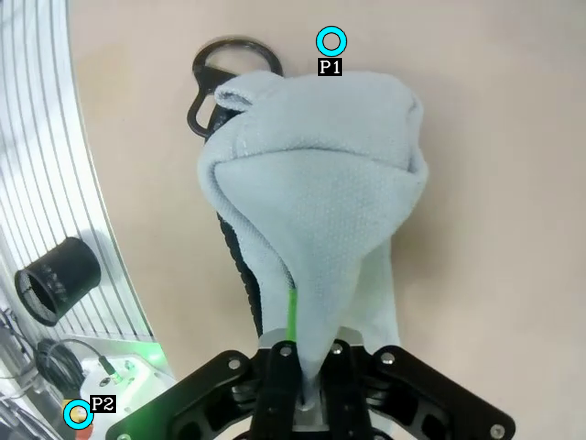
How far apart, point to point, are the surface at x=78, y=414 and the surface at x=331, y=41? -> roughly 64.7 cm
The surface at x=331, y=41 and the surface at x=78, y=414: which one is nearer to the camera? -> the surface at x=331, y=41
